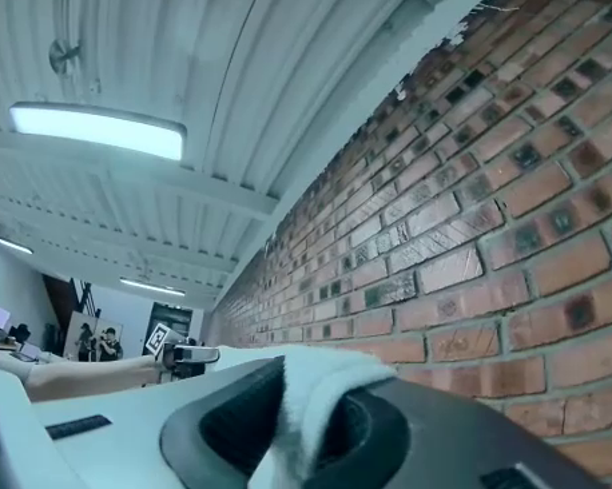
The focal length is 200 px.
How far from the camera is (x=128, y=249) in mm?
2214

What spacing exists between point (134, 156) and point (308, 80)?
1.368 metres

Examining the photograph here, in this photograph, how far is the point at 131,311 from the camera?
4516mm

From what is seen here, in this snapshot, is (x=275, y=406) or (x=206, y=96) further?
(x=206, y=96)

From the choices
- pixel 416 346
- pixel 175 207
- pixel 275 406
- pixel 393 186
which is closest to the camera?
pixel 275 406

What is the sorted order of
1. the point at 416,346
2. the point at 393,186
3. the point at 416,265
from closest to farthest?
the point at 416,346
the point at 416,265
the point at 393,186

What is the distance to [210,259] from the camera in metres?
2.697

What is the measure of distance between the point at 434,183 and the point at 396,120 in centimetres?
28.6

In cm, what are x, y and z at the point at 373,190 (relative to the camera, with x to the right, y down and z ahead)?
(19.2, -15.5, 55.7)

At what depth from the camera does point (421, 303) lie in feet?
1.120

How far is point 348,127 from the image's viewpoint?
79.2 cm

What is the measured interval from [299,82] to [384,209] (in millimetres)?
913

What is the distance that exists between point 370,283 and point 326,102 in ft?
3.481

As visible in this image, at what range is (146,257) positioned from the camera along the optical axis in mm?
2748

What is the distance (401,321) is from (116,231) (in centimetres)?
329.1

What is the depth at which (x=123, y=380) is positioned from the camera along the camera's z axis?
10.47 inches

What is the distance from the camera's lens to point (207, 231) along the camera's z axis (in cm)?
216.3

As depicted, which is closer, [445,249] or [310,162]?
[445,249]

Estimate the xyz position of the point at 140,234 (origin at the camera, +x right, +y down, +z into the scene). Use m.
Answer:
(-2.176, -0.168, 2.181)

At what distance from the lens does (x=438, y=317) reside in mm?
303

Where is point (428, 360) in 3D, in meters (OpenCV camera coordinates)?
(0.215, 0.195, 0.290)

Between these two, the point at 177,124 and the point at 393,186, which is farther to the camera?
the point at 177,124

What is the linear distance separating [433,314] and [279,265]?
2.707 feet
